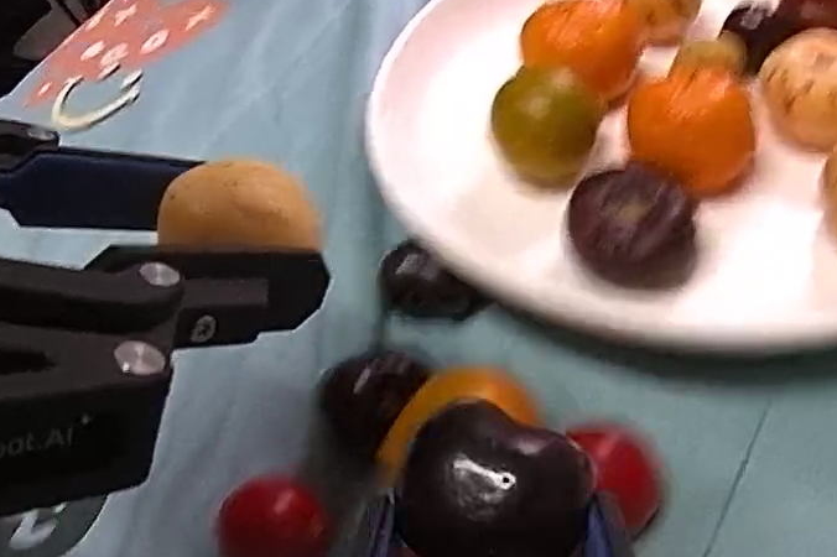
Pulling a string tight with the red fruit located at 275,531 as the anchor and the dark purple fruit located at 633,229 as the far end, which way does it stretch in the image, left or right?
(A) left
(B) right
(B) right
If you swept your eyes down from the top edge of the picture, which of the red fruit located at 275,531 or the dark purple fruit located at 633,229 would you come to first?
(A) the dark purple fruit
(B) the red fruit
(A) the dark purple fruit
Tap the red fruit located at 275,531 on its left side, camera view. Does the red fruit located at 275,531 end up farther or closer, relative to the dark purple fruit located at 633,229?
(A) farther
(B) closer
(B) closer
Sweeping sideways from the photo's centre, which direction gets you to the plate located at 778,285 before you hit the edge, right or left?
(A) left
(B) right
(B) right
